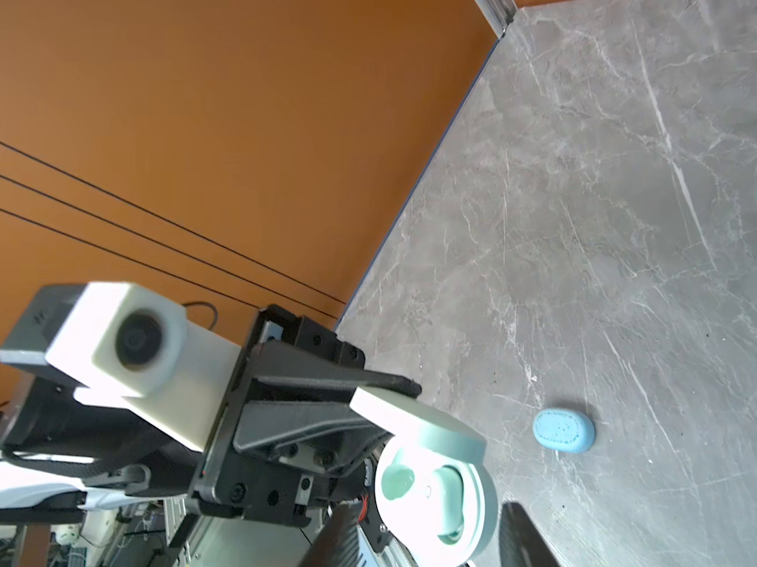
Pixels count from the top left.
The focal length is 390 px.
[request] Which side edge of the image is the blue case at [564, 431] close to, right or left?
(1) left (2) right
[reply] 2
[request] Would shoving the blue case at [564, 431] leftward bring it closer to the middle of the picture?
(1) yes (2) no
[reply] 1
